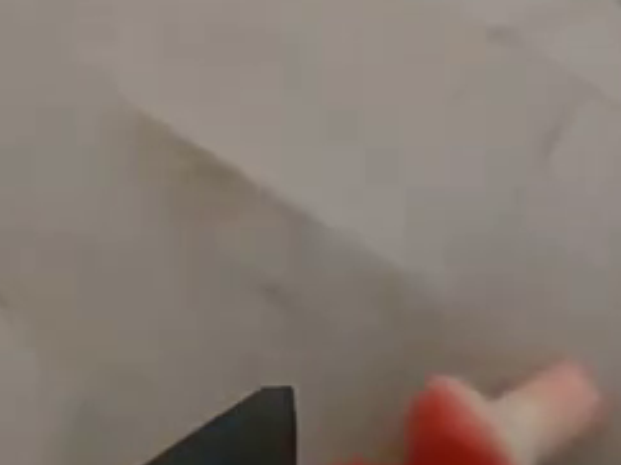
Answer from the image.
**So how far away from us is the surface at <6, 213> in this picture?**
The camera is separated from the surface at <6, 213> by 6.7 in.

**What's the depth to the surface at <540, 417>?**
The range from the camera to the surface at <540, 417> is 5.4 in.

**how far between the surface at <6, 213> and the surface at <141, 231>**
The distance of the surface at <6, 213> from the surface at <141, 231> is about 1.1 in.

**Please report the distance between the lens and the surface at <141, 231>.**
The camera is separated from the surface at <141, 231> by 6.5 in.

